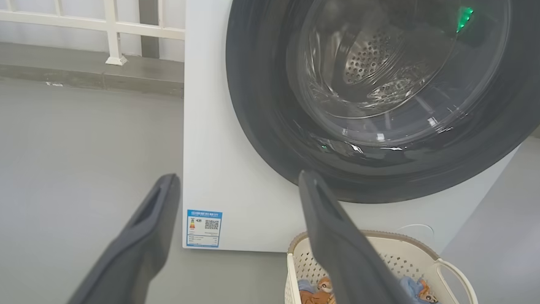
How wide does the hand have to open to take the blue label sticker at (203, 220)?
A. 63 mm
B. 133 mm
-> A
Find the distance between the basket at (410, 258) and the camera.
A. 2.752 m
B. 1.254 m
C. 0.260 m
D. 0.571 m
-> D
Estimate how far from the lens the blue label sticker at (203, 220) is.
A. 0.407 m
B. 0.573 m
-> B
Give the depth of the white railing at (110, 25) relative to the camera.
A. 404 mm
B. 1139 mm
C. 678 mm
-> B
